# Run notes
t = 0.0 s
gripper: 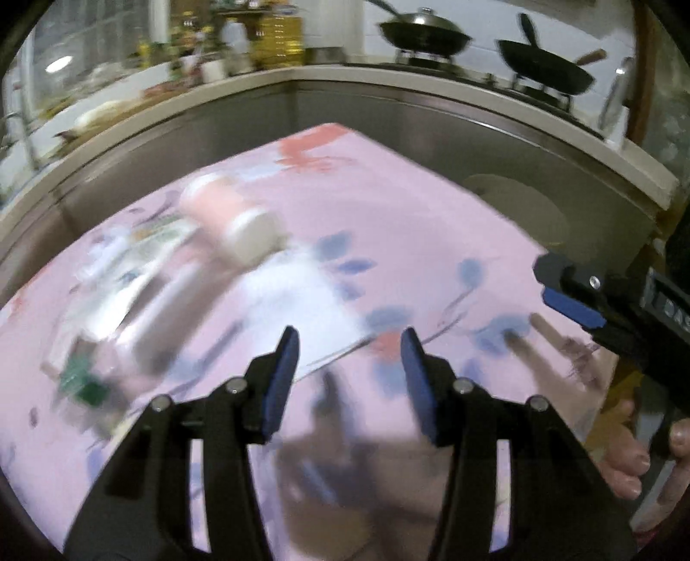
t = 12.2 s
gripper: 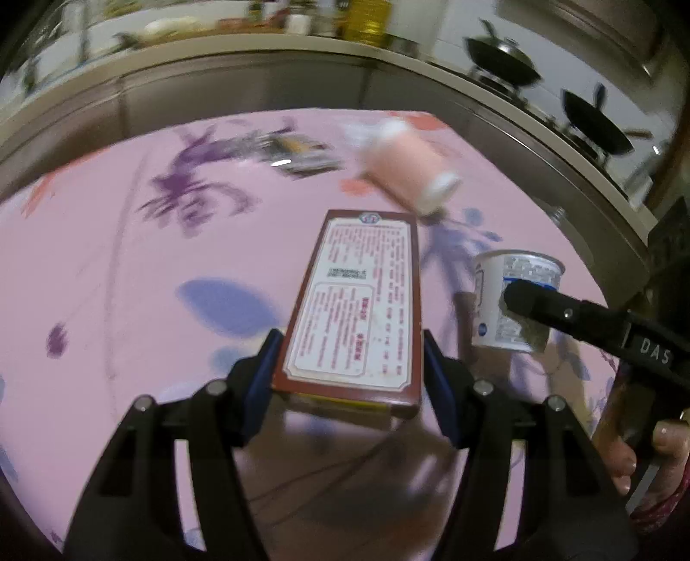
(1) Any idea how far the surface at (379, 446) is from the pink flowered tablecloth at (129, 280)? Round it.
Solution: 19 centimetres
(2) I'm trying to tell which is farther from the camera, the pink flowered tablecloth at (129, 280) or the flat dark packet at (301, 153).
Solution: The flat dark packet
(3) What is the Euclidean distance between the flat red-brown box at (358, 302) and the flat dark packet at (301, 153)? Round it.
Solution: 18 centimetres
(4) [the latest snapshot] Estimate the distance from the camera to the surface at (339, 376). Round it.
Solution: 9 centimetres
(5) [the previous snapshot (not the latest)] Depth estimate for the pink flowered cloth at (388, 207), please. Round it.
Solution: 29 centimetres
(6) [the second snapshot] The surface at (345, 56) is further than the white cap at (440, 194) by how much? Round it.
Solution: 39 centimetres
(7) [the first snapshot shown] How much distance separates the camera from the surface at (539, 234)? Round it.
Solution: 42 centimetres
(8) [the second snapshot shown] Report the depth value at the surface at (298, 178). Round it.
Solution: 24 centimetres
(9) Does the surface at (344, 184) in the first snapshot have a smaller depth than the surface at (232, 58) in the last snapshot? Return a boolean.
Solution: True
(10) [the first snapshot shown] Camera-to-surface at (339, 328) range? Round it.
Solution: 18 centimetres
